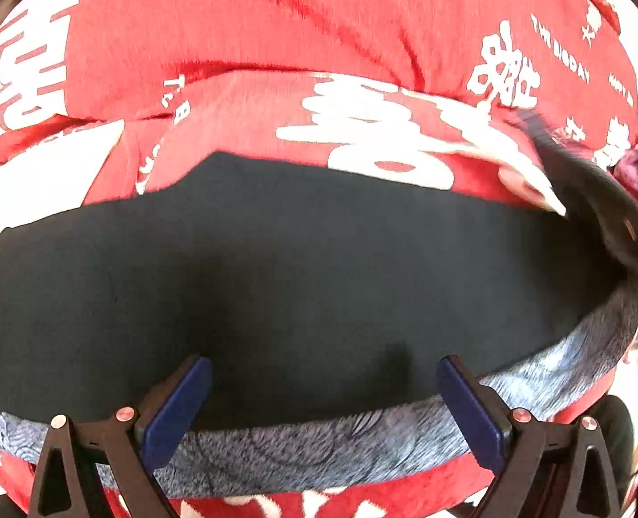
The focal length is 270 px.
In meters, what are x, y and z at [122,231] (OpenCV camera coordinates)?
(-0.132, -0.021, 0.150)

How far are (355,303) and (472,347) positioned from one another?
0.081 m

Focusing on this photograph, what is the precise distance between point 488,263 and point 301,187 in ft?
0.481

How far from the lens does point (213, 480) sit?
97mm

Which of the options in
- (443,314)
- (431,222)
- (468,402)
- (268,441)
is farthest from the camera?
(431,222)

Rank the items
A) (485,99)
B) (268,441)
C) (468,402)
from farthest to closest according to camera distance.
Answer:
(485,99)
(268,441)
(468,402)

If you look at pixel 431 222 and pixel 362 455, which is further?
pixel 431 222

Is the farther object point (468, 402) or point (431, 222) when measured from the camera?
point (431, 222)

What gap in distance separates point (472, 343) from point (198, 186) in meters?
0.204

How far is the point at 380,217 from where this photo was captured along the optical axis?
0.587ft

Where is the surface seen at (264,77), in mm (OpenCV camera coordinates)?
(-73, -245, 308)

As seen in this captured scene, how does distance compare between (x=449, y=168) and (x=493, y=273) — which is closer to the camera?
(x=493, y=273)

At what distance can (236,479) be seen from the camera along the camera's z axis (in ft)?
0.328

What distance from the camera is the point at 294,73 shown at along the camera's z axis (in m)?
0.327

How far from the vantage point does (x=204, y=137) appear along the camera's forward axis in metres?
0.255

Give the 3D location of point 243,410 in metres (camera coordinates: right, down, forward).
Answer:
(-0.037, 0.073, 0.115)

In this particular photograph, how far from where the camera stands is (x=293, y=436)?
0.376 ft

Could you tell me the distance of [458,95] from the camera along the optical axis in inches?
15.25

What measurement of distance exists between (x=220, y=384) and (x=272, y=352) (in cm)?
3.2

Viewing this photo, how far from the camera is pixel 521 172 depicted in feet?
0.906

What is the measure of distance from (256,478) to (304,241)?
13.5 cm

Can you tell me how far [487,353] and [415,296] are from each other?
2.48 inches

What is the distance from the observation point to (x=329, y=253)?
0.161 meters
